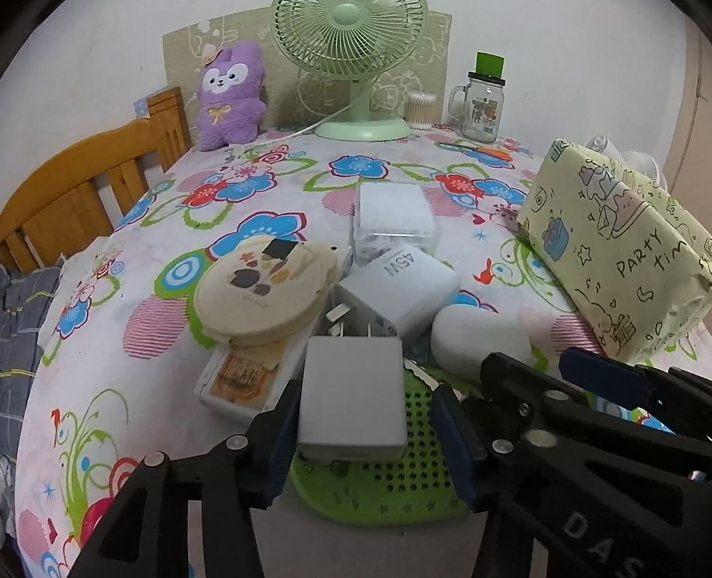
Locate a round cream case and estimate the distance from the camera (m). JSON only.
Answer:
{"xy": [264, 289], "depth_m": 0.143}

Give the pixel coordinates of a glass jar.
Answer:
(482, 108)

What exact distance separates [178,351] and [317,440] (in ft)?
0.373

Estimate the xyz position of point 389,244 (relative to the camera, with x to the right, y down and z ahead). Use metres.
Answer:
(0.022, -0.029, 0.188)

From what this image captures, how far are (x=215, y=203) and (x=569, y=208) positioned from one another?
0.329 m

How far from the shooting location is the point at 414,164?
1.146 feet

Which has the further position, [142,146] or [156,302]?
[142,146]

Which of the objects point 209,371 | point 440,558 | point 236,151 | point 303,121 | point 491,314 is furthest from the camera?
point 303,121

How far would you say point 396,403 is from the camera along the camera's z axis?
0.318 feet

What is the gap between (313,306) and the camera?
13.9cm

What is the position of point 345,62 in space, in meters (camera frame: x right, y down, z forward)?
(-0.018, -0.318, 0.318)

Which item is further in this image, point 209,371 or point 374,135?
point 374,135

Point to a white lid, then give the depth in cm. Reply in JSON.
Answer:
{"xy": [392, 218], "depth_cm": 19.3}

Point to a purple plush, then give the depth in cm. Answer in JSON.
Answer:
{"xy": [231, 99], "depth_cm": 39.6}

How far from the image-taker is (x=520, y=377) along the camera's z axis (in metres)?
0.088

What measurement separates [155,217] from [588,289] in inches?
16.40

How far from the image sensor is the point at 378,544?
83mm

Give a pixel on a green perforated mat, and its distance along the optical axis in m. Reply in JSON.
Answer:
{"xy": [387, 483], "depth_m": 0.097}

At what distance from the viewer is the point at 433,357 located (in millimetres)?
142

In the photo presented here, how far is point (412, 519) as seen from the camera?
85 mm

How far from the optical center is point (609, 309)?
0.438 feet

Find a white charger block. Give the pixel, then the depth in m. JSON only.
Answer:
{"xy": [351, 398], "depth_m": 0.099}

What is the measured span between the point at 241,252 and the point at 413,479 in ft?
0.496
